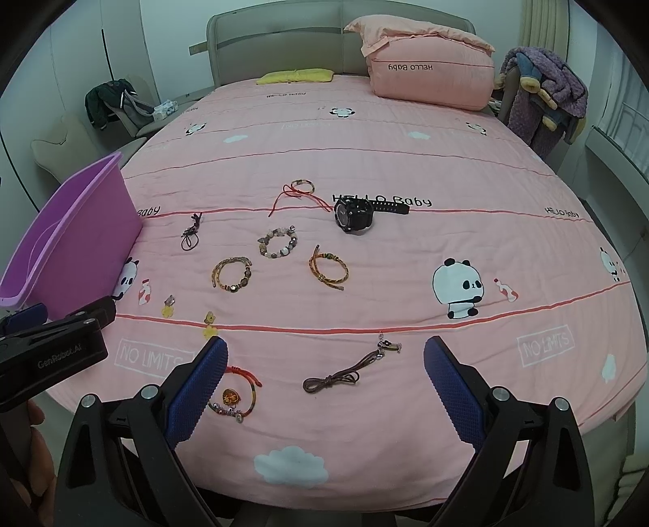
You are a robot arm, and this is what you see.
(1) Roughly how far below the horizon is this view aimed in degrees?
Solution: 52°
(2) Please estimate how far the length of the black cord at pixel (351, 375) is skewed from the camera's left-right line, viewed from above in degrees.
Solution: 22°
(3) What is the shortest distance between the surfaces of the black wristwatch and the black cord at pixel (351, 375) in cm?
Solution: 20 cm
